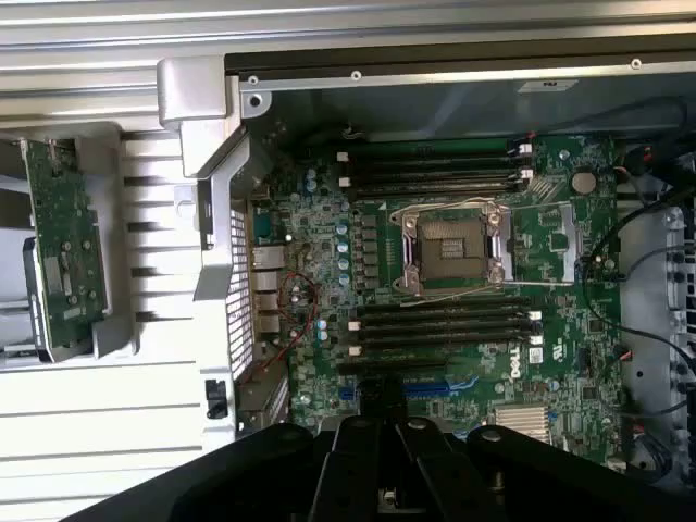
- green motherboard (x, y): (314, 227)
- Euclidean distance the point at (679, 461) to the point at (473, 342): 197 mm.
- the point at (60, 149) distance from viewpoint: 318 mm.
